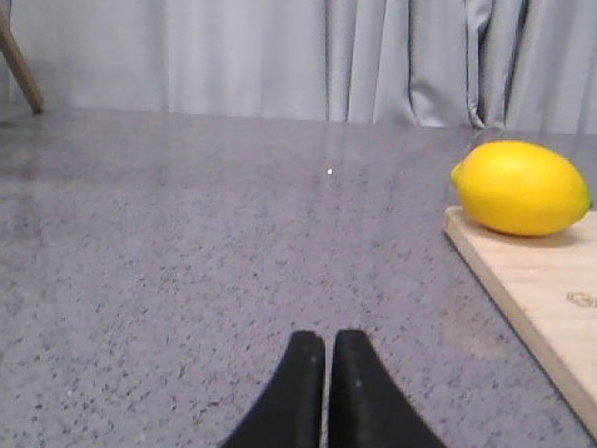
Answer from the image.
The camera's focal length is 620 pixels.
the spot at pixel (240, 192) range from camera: 0.521 meters
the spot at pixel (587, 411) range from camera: 0.263 meters
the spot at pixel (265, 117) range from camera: 0.771 meters
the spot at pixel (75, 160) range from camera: 0.568 meters
